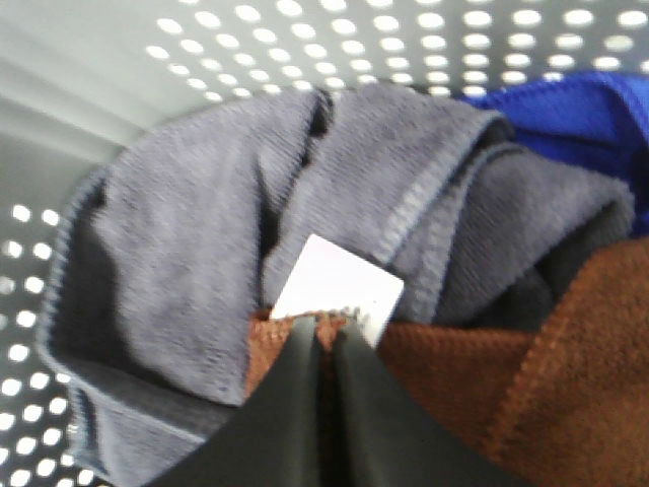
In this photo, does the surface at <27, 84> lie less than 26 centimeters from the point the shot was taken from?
Yes.
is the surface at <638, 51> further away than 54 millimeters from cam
Yes.
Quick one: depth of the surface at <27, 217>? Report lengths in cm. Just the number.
14.4
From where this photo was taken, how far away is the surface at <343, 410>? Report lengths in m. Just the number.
0.084
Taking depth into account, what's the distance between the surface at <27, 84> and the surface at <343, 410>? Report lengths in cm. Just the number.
11.1
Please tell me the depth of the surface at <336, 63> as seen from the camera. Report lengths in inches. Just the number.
5.4
